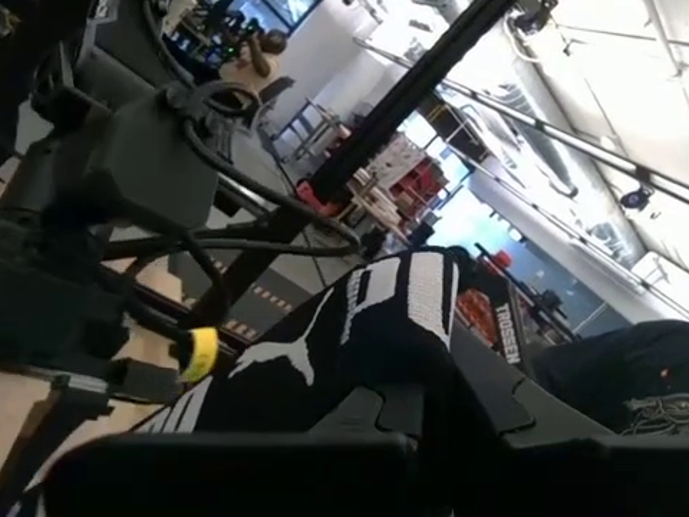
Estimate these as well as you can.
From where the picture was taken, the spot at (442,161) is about 4852 millimeters away.
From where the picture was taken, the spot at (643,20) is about 2697 millimeters away.
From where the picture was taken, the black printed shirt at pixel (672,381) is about 694 millimeters away.
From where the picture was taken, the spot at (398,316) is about 88 millimeters away.
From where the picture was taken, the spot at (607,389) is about 737 millimeters away.
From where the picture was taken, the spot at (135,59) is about 347 millimeters away.
